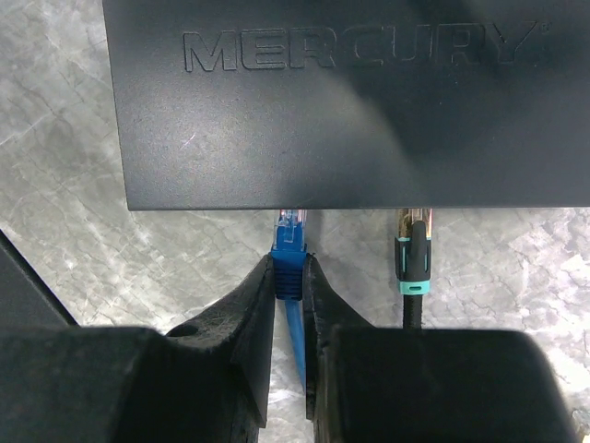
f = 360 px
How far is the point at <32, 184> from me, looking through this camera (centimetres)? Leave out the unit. 15.1
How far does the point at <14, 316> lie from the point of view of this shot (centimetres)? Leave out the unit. 16.5
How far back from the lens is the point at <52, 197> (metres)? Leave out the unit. 0.152
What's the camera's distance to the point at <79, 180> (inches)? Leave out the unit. 5.9
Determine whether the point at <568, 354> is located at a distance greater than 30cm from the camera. no
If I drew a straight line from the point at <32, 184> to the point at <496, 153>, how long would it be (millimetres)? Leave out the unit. 179
